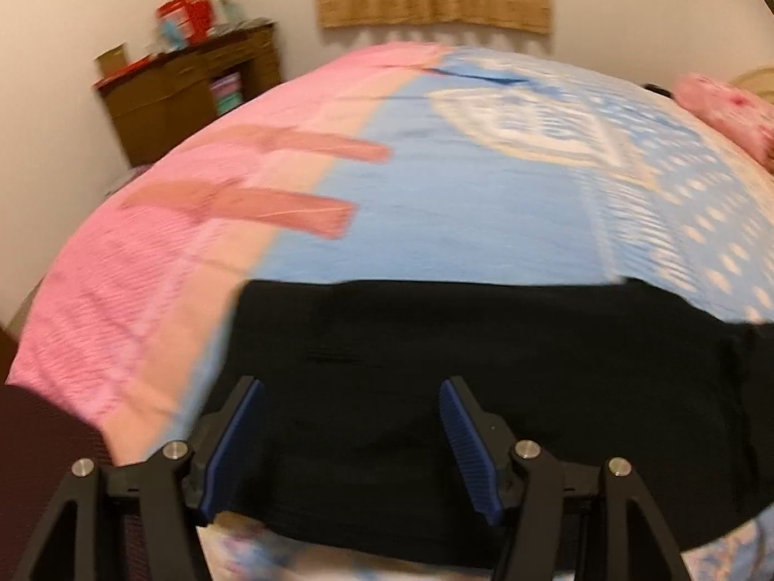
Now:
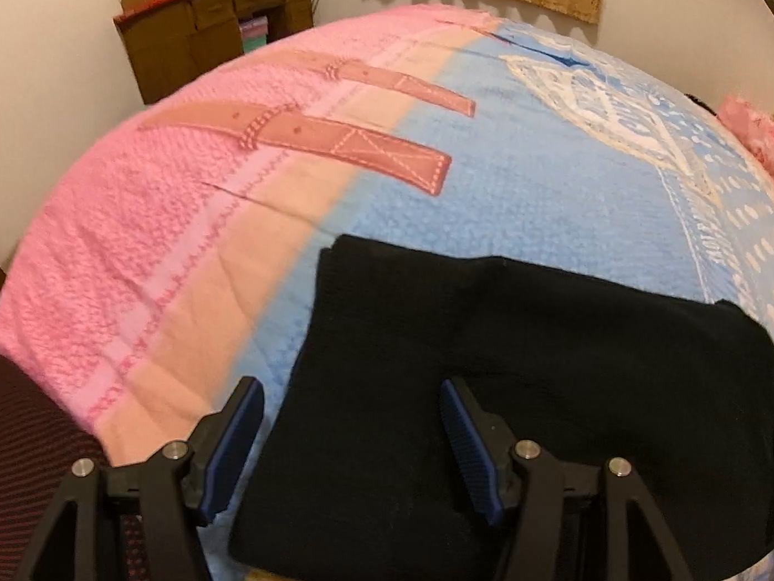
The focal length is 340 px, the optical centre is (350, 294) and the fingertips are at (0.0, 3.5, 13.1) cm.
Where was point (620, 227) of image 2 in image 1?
[512, 233]
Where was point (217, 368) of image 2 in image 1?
[184, 380]
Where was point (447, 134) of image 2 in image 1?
[355, 184]
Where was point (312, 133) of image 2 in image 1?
[246, 202]
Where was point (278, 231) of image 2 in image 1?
[220, 282]
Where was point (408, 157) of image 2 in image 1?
[317, 211]
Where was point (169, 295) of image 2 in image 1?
[149, 333]
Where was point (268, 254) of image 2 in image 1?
[214, 299]
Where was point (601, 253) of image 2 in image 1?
[482, 260]
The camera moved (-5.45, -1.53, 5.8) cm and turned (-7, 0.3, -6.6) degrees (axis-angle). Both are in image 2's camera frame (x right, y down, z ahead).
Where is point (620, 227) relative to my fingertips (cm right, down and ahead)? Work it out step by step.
Match in image 1: (512, 233)
Lens distortion: too large to triangulate
Depth ≈ 17.1 cm
Right of the camera ≈ 18.2 cm
Down from the camera ≈ -4.5 cm
From the fingertips = (right, down, depth) − fingertips = (18.2, -4.5, 17.1) − (0.0, 3.5, 13.1) = (18.2, -8.0, 4.0) cm
Is that point where the fingertips would close? no
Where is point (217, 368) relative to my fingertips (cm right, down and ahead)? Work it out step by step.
Match in image 1: (184, 380)
Lens distortion: large, but it mostly cancels out here
Corrected for the turn = (184, 380) rotated by (7, -0.3, 6.6) degrees = (179, 318)
Parallax in y = 318 − 368 = -50 px
Pixels from centre = 318 − 294 = 24 px
Depth = (focal length × move down − pixels from centre × move ahead) ÷ parallax = (340 × (-1.53) − 24 × 5.8) ÷ (-50) = (-520.2 − 139.2) ÷ (-50) = -659.4 ÷ (-50) = 13.2 cm
Right of the camera ≈ -5.5 cm
Down from the camera ≈ 3.1 cm
From the fingertips = (right, down, depth) − fingertips = (-5.5, 3.1, 13.2) − (0.0, 3.5, 13.1) = (-5.5, -0.4, 0.1) cm
Is that point where the fingertips would close? no
